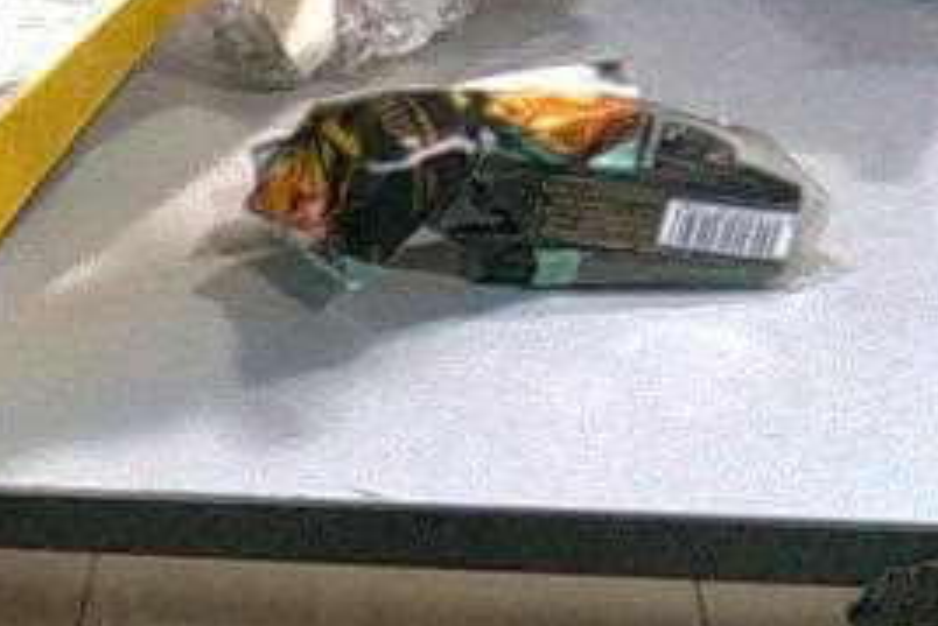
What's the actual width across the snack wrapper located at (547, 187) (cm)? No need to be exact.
roughly 4 cm
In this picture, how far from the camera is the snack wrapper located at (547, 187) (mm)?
roughly 283 mm
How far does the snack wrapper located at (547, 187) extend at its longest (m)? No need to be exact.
roughly 0.12 m
